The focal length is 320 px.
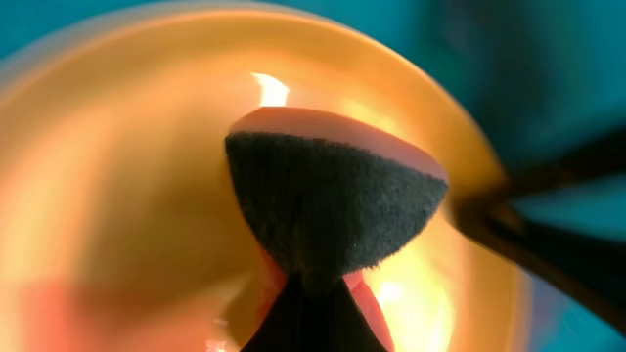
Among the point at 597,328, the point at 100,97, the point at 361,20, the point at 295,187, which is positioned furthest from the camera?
the point at 597,328

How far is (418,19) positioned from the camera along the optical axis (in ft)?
0.382

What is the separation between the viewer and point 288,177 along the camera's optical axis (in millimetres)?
69

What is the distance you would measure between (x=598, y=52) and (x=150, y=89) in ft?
0.575

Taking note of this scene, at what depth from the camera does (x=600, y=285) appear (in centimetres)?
8.3

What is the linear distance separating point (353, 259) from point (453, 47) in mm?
94

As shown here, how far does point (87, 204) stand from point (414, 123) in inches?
4.12

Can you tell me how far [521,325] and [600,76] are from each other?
113mm

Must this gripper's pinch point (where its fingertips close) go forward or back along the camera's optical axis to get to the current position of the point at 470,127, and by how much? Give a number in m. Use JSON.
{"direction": "forward", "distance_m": 0.025}

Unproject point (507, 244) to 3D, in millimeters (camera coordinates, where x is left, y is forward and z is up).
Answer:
(-63, 103, -22)

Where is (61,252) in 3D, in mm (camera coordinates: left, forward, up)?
(74, 92, -22)

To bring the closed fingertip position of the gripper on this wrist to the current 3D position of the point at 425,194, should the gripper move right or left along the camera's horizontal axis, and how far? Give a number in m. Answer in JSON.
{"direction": "right", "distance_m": 0.029}

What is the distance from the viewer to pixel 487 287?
13.2 centimetres

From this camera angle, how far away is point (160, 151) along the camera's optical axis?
93 millimetres

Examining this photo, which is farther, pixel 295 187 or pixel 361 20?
pixel 361 20

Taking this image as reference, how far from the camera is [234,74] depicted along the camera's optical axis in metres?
0.096

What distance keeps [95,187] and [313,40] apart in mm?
78

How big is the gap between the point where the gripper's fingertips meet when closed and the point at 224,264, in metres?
0.028

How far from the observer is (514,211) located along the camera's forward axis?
107mm

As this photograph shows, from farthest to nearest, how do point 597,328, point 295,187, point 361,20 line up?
point 597,328, point 361,20, point 295,187

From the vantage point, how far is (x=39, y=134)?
86 millimetres

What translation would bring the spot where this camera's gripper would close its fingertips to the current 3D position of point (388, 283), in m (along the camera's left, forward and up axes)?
(-0.028, 0.019, -0.005)

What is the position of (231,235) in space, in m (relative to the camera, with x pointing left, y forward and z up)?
(0.026, 0.100, -0.018)

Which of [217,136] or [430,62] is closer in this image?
[217,136]

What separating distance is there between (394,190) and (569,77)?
113mm

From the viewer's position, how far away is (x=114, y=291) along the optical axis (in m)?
0.096
